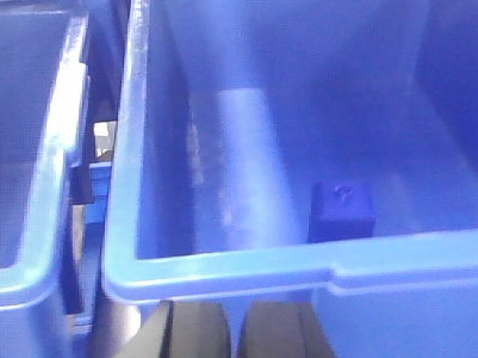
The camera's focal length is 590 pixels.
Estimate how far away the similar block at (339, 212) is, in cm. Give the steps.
Real size ≈ 4.9 cm
Opposite edges: (310, 213), (373, 211)
Size in pixels = sqrt((373 - 310)^2 + (213 - 211)^2) = 63 px
Depth = focal length * real size / size in pixels = 590 * 4.9 / 63 = 45.9 cm
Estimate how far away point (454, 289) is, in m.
0.326
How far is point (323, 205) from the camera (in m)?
0.466
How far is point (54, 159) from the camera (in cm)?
37.7
